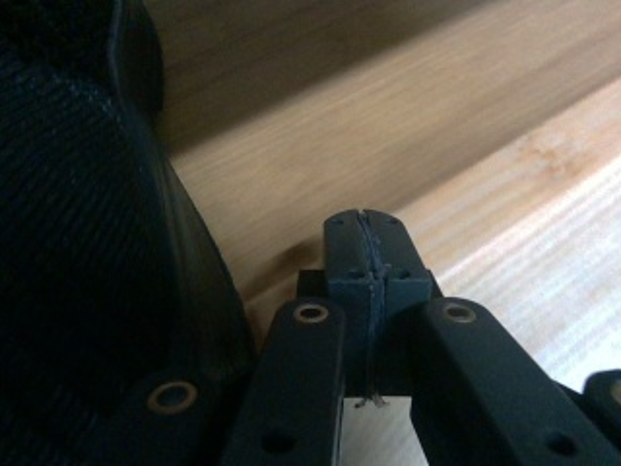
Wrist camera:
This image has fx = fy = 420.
What is the distance between the camera and pixel (344, 107)?
(A) 15.2 cm
(B) 58.9 cm
(C) 29.9 cm
Answer: A
camera to pixel (563, 197) distance pls
(A) 13.1 cm
(B) 6.3 cm
Answer: A
For this photo, is pixel (546, 59) or pixel (482, 226) closer to the camera?
(A) pixel (546, 59)
(B) pixel (482, 226)
Answer: B
What's the z-distance of pixel (559, 191) from the camera?
(A) 3.4 cm
(B) 13.2 cm
(C) 6.7 cm
Answer: B
Please give distance of pixel (557, 96) from pixel (559, 191).
(A) 8.6 cm
(B) 5.8 cm
(C) 4.0 cm
(D) 2.7 cm
Answer: C
what depth is pixel (294, 195) at
(A) 13.6 cm
(B) 50.7 cm
(C) 21.1 cm
(D) 32.7 cm
Answer: A
What's the camera depth reading for pixel (557, 96)?
(A) 22.5 cm
(B) 14.7 cm
Answer: B
